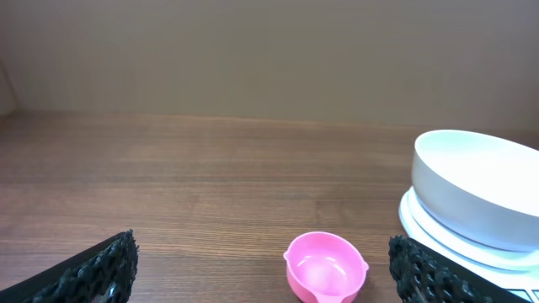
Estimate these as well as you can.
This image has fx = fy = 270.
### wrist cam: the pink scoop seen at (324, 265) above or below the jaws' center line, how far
Down: 15.7 centimetres

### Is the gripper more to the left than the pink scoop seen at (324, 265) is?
Yes

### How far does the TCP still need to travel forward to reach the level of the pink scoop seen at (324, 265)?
13.1 centimetres

